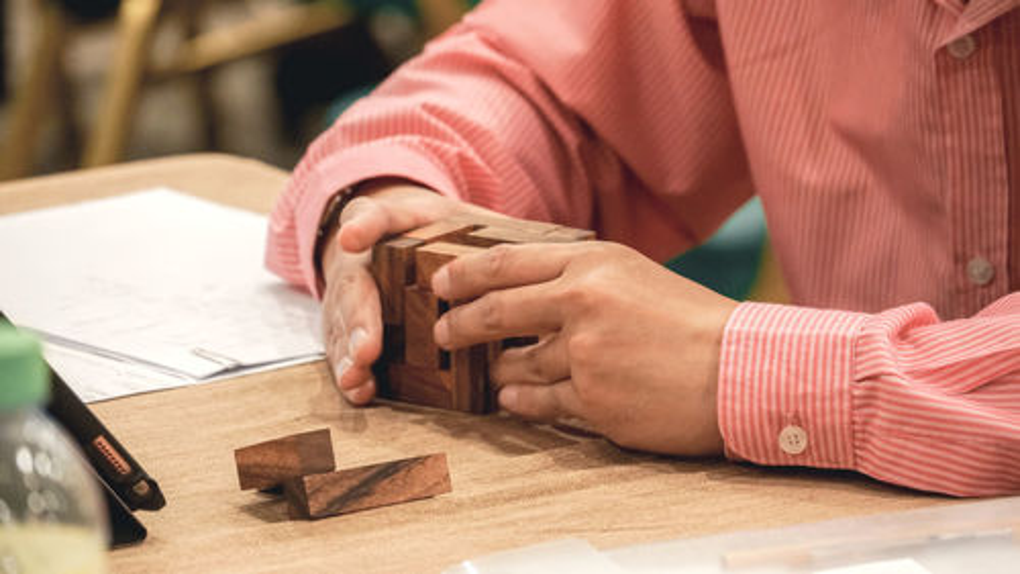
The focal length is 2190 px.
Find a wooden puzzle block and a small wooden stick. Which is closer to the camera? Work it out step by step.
Wooden puzzle block: pixel (425, 309), depth ~ 102.9 cm
Small wooden stick: pixel (368, 487), depth ~ 90.8 cm
Compare the depths: 90.8 < 102.9
Closer to the camera: small wooden stick
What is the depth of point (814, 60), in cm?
123.1
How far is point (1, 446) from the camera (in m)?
0.695
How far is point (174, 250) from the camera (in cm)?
128.0
